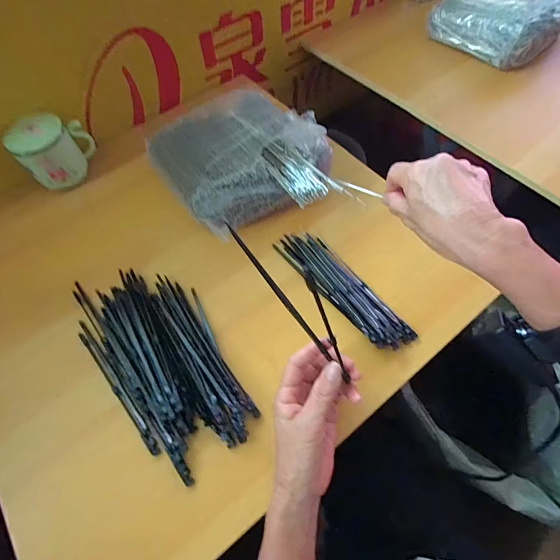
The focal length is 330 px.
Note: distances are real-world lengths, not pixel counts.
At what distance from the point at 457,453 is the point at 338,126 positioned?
79.8 centimetres

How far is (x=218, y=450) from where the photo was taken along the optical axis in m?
0.34

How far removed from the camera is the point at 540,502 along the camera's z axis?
0.44 meters

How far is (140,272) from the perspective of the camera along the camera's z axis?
0.44 meters

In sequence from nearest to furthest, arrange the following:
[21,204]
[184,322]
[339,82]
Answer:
[184,322]
[21,204]
[339,82]

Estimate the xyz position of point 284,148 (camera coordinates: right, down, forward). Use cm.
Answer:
(0.6, -17.3, 43.9)

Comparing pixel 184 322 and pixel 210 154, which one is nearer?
pixel 184 322

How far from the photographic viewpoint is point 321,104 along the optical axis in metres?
0.84

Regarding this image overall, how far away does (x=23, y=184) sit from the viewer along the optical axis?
55.3 centimetres

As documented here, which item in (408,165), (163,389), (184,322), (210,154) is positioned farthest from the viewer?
(210,154)

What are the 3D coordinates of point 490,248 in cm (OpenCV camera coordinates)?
(15.6, -2.3, 24.7)

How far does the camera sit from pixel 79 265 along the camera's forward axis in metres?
0.46

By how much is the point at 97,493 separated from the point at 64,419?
8.2 cm

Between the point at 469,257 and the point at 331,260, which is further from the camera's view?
the point at 331,260

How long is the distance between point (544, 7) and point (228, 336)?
72.6cm

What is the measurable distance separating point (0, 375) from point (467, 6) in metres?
0.89

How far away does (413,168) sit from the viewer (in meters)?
0.29

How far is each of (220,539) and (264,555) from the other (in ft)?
0.17

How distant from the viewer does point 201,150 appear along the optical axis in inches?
18.09

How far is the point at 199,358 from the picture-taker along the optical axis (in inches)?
14.55

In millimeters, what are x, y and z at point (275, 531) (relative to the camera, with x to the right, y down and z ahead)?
(-4, 215, 284)

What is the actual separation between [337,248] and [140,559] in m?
0.39

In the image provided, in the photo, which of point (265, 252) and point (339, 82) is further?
point (339, 82)
